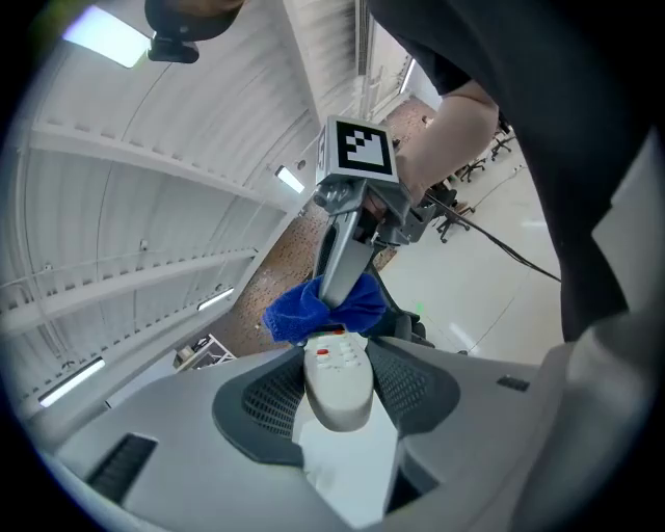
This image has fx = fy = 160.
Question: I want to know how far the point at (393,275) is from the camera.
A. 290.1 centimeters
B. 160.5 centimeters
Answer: A

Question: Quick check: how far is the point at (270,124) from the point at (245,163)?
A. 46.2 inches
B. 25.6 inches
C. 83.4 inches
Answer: B

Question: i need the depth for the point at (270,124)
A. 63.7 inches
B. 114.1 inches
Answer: A

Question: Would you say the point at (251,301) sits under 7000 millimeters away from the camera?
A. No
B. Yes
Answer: B

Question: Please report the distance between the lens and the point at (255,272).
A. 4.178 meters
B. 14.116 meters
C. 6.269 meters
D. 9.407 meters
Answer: A

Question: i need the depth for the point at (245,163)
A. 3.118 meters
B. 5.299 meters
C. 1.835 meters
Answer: C

